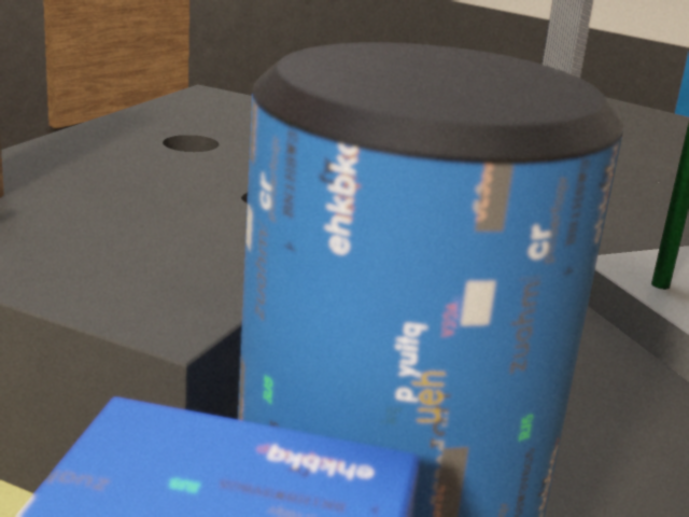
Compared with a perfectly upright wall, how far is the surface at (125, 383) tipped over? 0°.
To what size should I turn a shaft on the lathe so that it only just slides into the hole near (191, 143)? 0.020 m.
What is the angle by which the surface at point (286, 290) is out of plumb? 0°.
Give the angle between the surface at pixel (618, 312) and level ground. 90°.
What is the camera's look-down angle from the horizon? 24°.
